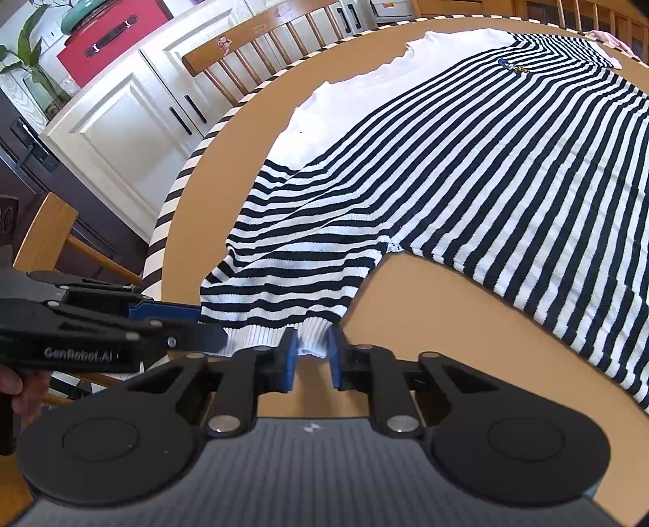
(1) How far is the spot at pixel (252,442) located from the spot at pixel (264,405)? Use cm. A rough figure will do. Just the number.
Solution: 12
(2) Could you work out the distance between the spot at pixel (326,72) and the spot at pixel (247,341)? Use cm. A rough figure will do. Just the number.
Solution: 43
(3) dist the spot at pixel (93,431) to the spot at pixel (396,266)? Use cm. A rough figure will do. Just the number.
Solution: 17
